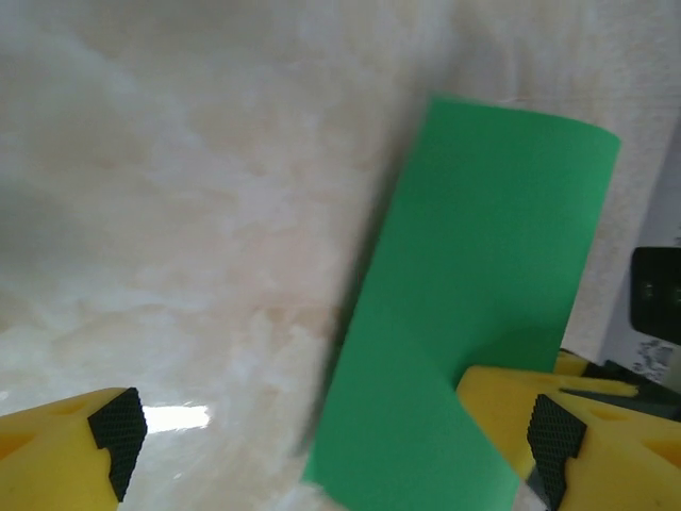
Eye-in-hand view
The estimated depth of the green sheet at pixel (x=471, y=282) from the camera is 6.9 inches.
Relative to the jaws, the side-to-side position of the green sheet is 2.2 inches to the right.
